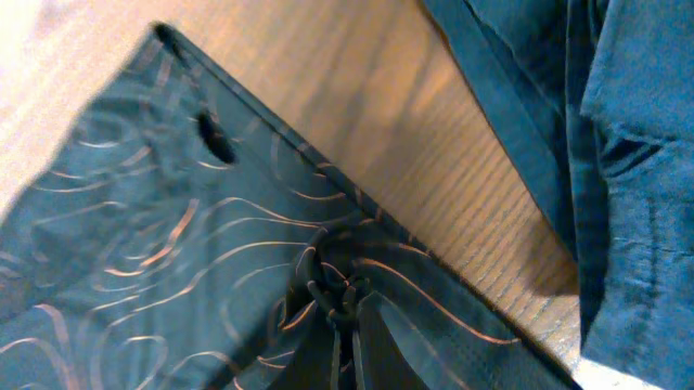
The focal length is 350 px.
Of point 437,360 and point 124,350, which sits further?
point 124,350

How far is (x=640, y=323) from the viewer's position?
9.3cm

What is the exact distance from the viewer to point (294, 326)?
0.531 ft

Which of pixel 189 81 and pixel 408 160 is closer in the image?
pixel 408 160

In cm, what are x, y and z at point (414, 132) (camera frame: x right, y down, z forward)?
(3.1, -2.7, 15.5)

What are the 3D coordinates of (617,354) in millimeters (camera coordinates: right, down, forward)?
(75, 44, 95)

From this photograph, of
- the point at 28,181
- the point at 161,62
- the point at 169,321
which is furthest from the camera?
the point at 28,181

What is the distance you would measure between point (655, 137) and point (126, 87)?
26.3 centimetres

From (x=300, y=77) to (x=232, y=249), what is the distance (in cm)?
9.4

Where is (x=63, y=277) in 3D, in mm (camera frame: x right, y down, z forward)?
(-174, 52, 216)

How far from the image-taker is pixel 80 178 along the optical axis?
0.219 metres

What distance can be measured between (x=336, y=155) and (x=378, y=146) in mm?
21

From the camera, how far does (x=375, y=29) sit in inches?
6.63

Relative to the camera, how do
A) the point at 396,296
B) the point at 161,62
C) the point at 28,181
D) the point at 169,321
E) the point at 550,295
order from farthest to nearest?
the point at 28,181 > the point at 161,62 > the point at 169,321 > the point at 396,296 > the point at 550,295

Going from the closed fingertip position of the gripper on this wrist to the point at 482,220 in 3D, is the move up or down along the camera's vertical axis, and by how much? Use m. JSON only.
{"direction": "up", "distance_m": 0.024}

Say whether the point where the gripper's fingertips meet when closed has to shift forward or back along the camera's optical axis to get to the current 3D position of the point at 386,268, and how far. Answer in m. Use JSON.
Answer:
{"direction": "forward", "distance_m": 0.057}

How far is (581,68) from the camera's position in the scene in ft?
0.374

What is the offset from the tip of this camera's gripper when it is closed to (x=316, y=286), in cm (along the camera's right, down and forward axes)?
(-1.2, 0.7, 6.5)

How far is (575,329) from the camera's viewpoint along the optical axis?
12.4 centimetres

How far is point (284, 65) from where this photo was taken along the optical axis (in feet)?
0.605

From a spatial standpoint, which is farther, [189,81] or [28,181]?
[28,181]

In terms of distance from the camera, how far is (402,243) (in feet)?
0.493

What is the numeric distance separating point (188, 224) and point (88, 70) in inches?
5.80

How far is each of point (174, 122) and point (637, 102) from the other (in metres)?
0.207

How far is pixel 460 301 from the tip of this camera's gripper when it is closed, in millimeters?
65

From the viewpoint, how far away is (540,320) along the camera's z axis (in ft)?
0.422

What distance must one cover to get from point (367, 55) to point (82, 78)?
207 millimetres
